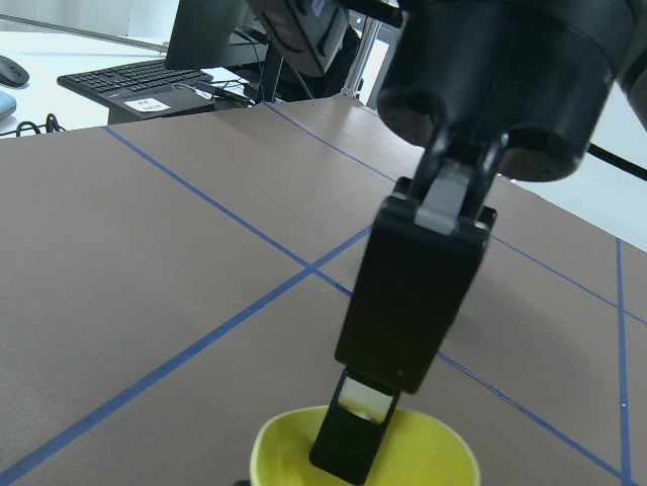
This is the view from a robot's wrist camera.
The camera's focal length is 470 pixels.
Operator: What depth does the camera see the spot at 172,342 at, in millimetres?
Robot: ~423 mm
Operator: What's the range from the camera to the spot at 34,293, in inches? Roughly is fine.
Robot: ~16 in
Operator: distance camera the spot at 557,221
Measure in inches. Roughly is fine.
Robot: ~42 in
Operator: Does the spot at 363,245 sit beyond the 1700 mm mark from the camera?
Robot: Nope
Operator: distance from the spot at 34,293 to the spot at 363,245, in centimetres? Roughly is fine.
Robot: ~41 cm
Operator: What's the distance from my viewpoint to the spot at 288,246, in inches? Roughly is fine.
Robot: ~24 in
